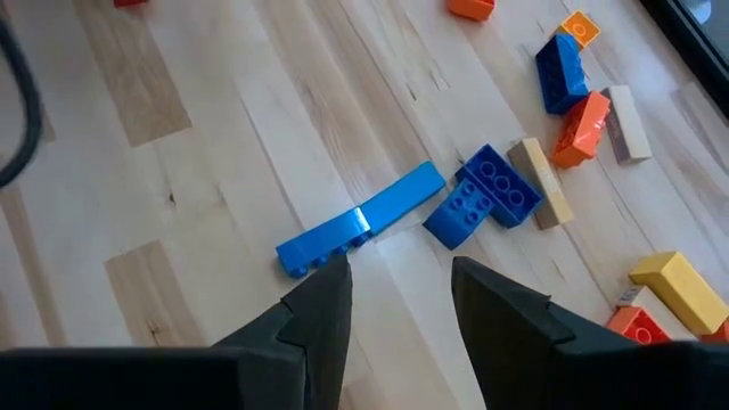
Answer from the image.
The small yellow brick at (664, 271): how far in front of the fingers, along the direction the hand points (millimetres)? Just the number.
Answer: 158
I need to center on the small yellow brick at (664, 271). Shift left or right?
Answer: right
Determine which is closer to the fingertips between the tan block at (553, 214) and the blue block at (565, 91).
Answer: tan block
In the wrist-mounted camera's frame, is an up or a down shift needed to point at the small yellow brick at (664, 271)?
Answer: down
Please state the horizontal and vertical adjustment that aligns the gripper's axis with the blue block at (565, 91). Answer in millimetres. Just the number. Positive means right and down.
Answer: (162, -36)
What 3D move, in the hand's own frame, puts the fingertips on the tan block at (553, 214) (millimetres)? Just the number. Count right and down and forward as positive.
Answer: (137, 56, 181)
